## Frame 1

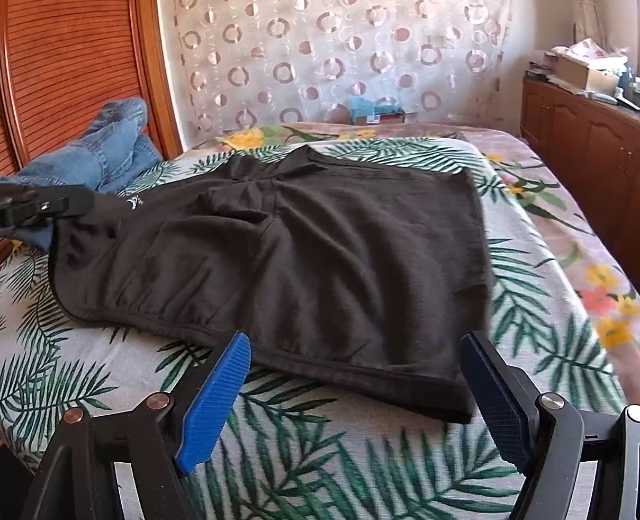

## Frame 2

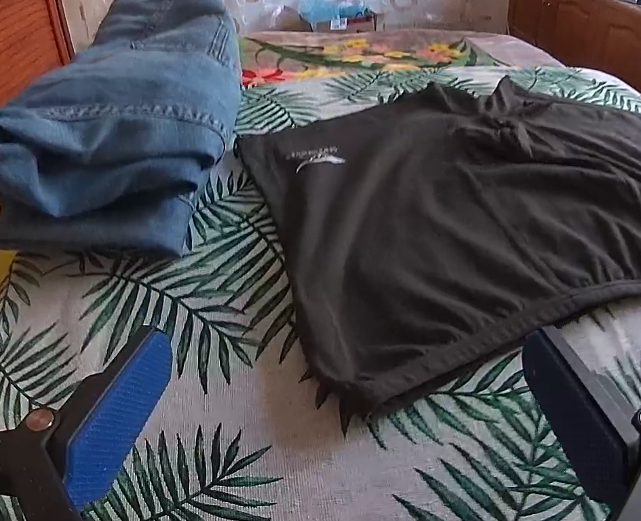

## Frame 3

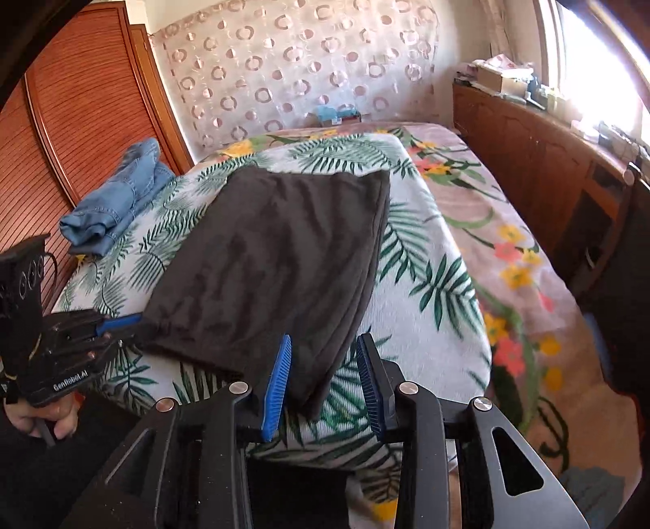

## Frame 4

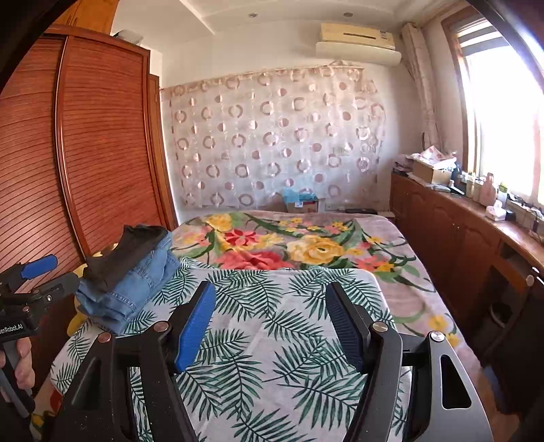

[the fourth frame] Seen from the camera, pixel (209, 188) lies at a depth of 2.23 m.
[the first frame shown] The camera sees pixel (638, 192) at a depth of 0.79 m.
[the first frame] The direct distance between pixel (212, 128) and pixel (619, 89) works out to 2.49 m.
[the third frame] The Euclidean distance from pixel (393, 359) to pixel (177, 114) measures 2.61 m.
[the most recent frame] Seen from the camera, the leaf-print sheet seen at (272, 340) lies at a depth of 0.35 m.
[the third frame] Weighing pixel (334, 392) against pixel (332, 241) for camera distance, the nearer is pixel (334, 392).
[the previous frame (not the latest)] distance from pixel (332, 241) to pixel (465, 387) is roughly 0.16 m
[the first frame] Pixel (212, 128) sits 2.15 m from the camera.
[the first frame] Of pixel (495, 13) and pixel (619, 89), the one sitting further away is pixel (495, 13).
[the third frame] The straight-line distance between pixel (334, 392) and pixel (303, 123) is 2.16 m.
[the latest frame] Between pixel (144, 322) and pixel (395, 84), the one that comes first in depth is pixel (144, 322).
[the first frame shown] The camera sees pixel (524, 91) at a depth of 1.59 m.
